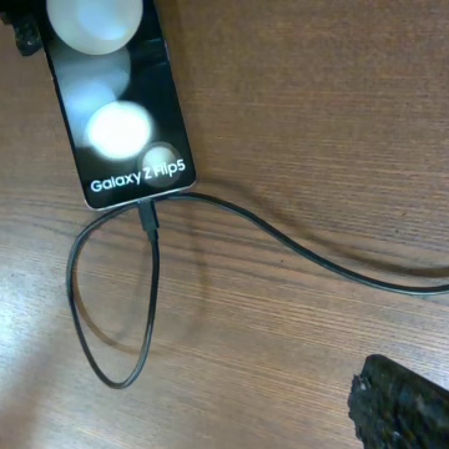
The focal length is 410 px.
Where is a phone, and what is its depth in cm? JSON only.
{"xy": [101, 33], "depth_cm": 23.4}
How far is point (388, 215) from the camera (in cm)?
21.8
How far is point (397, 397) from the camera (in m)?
0.08
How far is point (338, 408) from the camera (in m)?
0.25
